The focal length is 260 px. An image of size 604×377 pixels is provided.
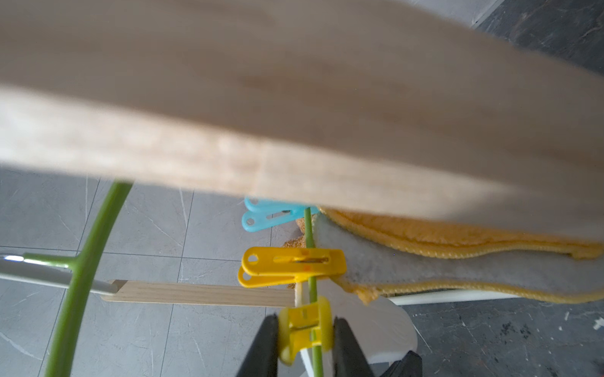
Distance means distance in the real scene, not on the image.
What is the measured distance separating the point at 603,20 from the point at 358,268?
31.7cm

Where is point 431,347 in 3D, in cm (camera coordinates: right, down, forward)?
(19.2, 22.0, 38.0)

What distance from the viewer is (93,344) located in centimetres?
64.7

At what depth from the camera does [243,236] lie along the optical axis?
2.665 ft

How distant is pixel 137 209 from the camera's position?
0.760 meters

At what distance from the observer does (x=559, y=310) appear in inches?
9.43

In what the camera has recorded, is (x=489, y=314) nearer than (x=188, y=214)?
Yes

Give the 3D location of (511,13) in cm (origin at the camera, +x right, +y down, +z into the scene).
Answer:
(26.6, -20.7, 31.3)

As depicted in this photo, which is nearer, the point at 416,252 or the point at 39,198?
the point at 416,252

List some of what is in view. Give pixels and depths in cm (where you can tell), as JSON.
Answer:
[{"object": "small yellow plastic clip", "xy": [305, 325], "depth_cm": 10.8}, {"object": "fuzzy orange-yellow insole", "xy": [450, 239]}]

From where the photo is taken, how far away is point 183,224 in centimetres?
78.0

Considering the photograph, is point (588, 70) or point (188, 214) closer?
point (588, 70)

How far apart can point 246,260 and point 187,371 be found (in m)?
0.731

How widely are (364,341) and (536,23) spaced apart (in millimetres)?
380

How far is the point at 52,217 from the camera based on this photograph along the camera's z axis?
2.303 ft

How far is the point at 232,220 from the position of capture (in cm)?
81.9

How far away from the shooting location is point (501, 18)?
32.4 cm

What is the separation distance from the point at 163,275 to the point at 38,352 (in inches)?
11.23
